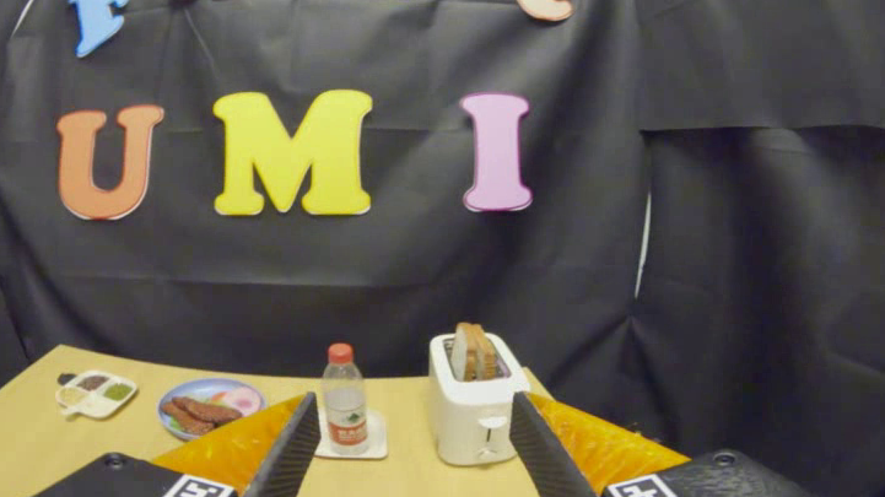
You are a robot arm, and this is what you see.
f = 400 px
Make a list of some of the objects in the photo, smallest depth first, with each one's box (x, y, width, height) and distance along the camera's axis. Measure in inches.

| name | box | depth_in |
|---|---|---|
| white toaster | [428, 333, 102, 132] | 18.1 |
| plastic bottle | [322, 344, 46, 111] | 19.2 |
| plate with sausages | [158, 378, 108, 63] | 20.5 |
| bread slice | [449, 323, 30, 59] | 21.3 |
| yellow letter | [212, 90, 160, 125] | 33.6 |

